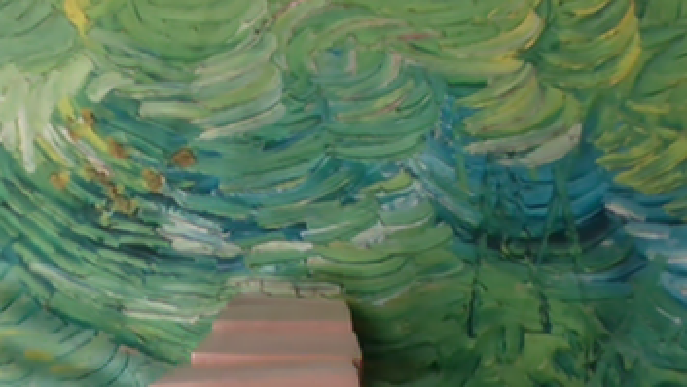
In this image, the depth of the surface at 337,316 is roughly three hundred seventy-three millimetres.
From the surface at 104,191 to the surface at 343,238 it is one hundred thirty-two millimetres.
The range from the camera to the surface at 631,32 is four hundred seventy-four millimetres.
